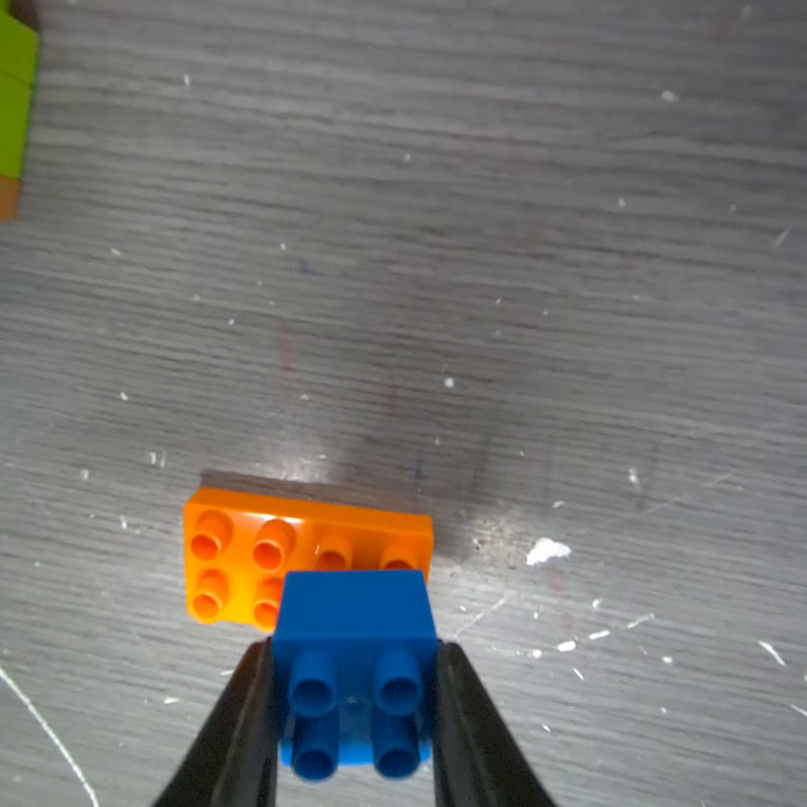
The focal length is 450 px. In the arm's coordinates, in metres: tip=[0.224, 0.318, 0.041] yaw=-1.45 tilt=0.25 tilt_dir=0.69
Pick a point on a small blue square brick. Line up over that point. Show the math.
Small blue square brick: pixel (354, 645)
Going straight down, the gripper lands at: (373, 663)
Offset right in the image ~ -0.003 m
Offset up in the image ~ 0.009 m
Image right, in the arm's axes = (cos(yaw), sin(yaw)) = (cos(-1.45), sin(-1.45)) = (0.121, -0.993)
Image up, in the arm's axes = (-sin(yaw), cos(yaw)) = (0.993, 0.121)
Move = offset right * image right + offset up * image up = -0.003 * (0.121, -0.993) + 0.009 * (0.993, 0.121) = (0.009, 0.004) m
New position = tip + move = (0.224, 0.318) + (0.009, 0.004) = (0.233, 0.322) m
Distance to move = sqrt(0.009**2 + 0.004**2) = 0.010 m
Lined up to begin with (within 0.02 m)? 0.010 < 0.02, so yes
